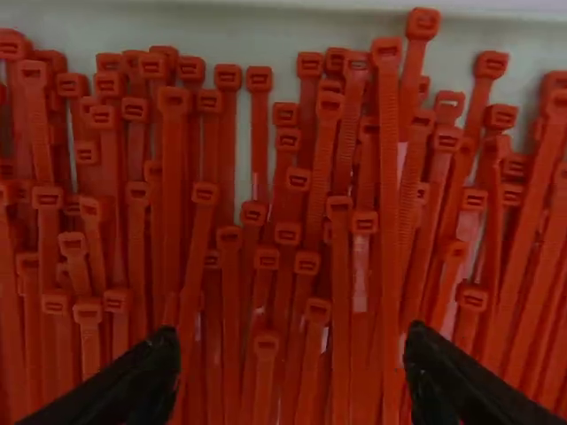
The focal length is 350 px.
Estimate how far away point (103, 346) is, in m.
0.130
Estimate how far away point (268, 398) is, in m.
0.134
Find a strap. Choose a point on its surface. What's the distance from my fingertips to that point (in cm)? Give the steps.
Where the fingertips would meet: pixel (292, 341), depth: about 9.5 cm
Strap: pixel (259, 75), depth: about 12.2 cm
Ahead = object depth - fingertip depth = 12.2 - 9.5 = 2.7 cm
Right of the fingertips: about -1.2 cm
Down from the fingertips: about -8.4 cm
Straight-line distance = sqrt(ahead^2 + right^2 + down^2) = sqrt(2.7^2 + (-1.2)^2 + (-8.4)^2) = 8.9 cm
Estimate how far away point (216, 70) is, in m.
0.121
